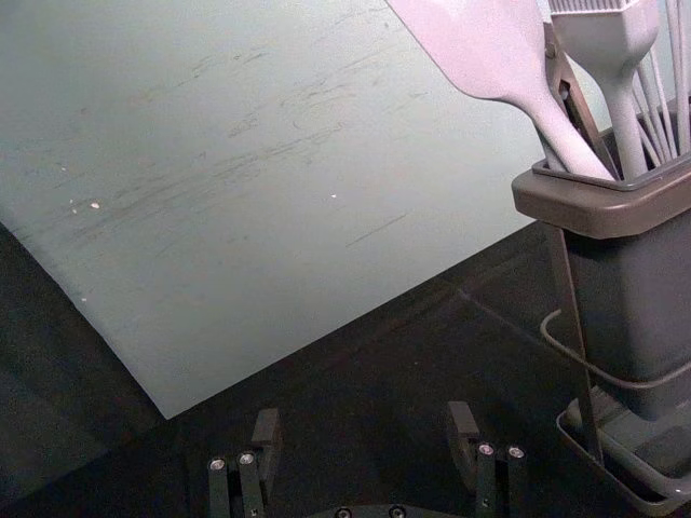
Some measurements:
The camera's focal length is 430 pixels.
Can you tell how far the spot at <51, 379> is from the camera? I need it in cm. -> 55.5 centimetres
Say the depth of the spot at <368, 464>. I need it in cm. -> 30.3 centimetres
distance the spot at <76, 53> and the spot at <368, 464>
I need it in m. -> 0.597 metres
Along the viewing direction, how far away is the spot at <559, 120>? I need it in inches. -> 7.0 inches
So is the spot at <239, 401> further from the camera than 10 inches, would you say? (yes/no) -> yes
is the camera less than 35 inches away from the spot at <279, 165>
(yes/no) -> yes
